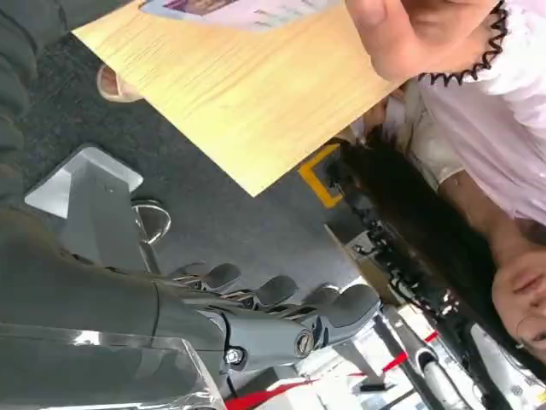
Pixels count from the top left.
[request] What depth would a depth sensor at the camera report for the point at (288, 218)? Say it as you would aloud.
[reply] Two hundred twenty-nine centimetres.
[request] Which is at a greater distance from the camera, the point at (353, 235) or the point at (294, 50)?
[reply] The point at (353, 235).
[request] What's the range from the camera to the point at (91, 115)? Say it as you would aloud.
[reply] One hundred eighteen centimetres.
